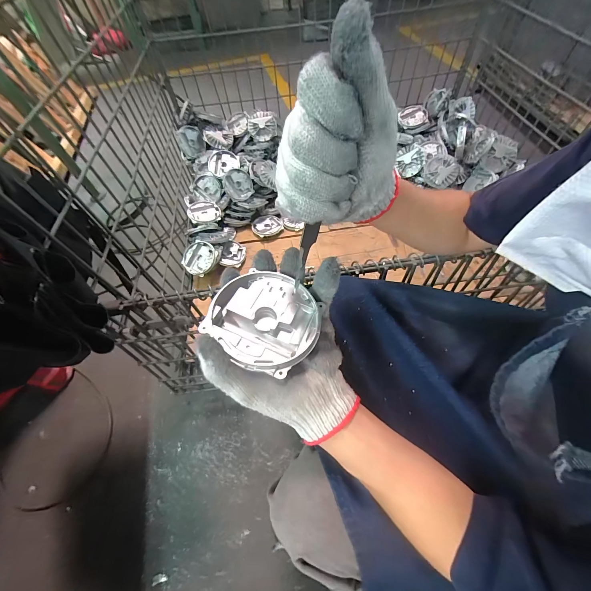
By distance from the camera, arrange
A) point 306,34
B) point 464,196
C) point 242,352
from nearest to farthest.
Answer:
point 242,352
point 464,196
point 306,34

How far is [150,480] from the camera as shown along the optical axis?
725 millimetres

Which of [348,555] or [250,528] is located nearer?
[348,555]

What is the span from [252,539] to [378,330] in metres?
0.639

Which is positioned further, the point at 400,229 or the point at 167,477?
the point at 167,477

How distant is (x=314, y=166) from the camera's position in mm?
190

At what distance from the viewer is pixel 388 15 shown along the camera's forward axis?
100.7 cm

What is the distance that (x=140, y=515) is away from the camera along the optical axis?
27.19 inches

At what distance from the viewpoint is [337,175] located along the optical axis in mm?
202

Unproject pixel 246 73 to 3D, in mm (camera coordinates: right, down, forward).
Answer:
(-191, -862, 1056)

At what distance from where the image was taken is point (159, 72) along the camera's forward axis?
3.296ft

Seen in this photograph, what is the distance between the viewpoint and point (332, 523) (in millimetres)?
273

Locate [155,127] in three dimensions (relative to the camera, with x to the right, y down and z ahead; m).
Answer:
(-0.460, -0.553, 0.894)

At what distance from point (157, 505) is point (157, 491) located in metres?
0.030

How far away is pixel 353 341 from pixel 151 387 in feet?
2.439

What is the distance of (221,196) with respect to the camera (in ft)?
3.284

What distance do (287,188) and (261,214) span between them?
0.845 m

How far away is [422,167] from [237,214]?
0.678m

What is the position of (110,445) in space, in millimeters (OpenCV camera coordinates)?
(-526, 427, 772)

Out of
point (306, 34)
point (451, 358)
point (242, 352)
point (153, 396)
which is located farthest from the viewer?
point (306, 34)

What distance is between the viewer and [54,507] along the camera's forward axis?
0.705 metres

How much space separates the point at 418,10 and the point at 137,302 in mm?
1368

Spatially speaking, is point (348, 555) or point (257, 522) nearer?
point (348, 555)
